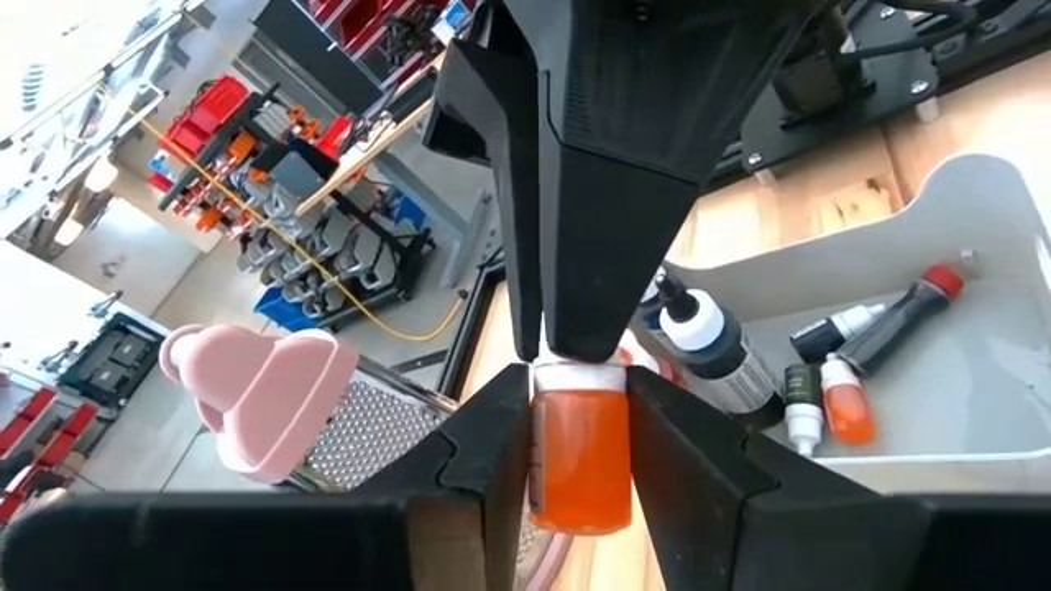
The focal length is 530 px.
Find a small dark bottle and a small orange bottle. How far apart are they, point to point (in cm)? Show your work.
Small dark bottle: pixel (866, 350), depth ~ 26.6 cm
Small orange bottle: pixel (582, 450), depth ~ 9.3 cm
Offset in the image plane ~ 16.1 cm
Depth offset = 26.6 - 9.3 = 17.3 cm
Straight-line distance = sqrt(offset in the image plane**2 + depth offset**2) = sqrt(16.1**2 + 17.3**2) = 23.6 cm
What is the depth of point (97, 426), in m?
4.86
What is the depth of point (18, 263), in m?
4.62
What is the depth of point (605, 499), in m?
0.09
